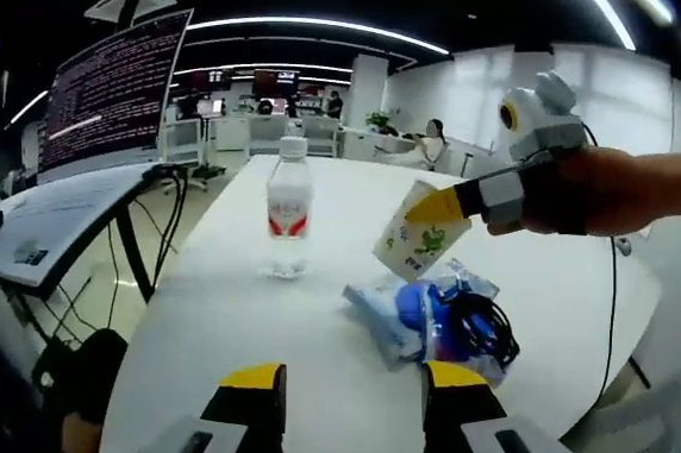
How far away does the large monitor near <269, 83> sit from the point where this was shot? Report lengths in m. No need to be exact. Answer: 2.57m
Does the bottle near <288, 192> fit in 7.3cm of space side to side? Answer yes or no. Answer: yes
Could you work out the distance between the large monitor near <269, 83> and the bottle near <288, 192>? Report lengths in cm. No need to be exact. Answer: 332cm
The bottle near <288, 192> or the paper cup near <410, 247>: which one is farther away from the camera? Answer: the bottle
